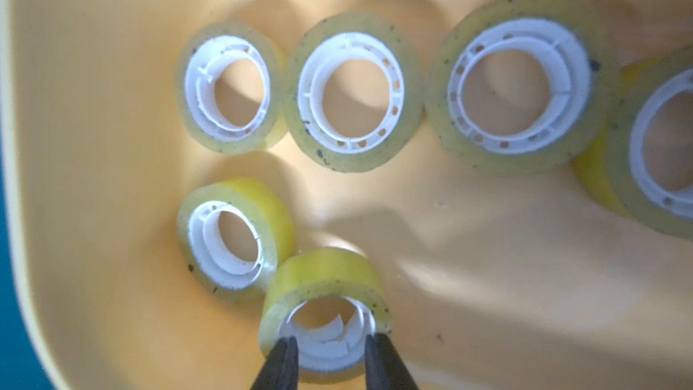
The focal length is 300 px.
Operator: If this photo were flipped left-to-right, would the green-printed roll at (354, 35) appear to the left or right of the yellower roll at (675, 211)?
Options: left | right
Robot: right
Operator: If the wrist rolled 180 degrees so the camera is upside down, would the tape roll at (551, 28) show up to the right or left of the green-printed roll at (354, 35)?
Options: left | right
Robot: left
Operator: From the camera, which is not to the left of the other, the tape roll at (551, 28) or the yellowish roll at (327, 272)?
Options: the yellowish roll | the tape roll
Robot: the tape roll
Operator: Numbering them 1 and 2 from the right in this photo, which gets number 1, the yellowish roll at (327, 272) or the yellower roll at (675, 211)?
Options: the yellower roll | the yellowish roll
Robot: the yellower roll
